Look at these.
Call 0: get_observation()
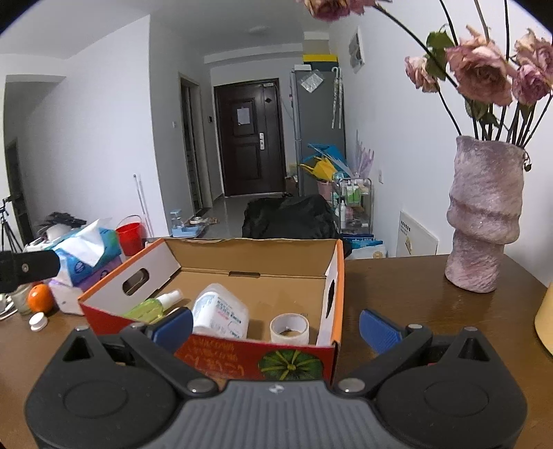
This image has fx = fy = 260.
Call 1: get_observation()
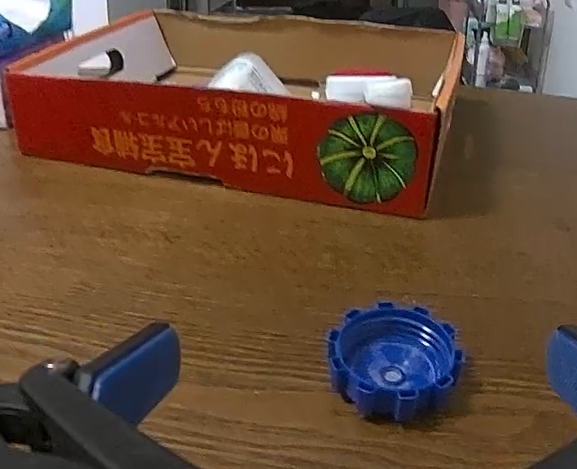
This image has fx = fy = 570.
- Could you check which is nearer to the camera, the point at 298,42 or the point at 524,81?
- The point at 298,42.
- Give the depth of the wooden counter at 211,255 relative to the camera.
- Approx. 31.4 centimetres.
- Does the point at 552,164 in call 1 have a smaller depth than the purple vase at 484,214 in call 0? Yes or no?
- No.
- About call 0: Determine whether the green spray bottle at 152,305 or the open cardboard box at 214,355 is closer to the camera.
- The open cardboard box.
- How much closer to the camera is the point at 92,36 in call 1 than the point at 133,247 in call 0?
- 201.1 centimetres.
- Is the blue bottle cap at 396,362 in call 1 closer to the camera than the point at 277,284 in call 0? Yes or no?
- Yes.
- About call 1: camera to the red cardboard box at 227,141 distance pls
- Approx. 35.5 centimetres.
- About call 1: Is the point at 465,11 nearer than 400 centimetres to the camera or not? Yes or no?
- Yes.
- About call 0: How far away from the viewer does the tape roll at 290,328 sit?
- Approx. 31.1 centimetres.
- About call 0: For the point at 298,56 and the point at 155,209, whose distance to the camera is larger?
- The point at 298,56.
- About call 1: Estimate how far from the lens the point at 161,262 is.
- Approx. 30.8 centimetres.
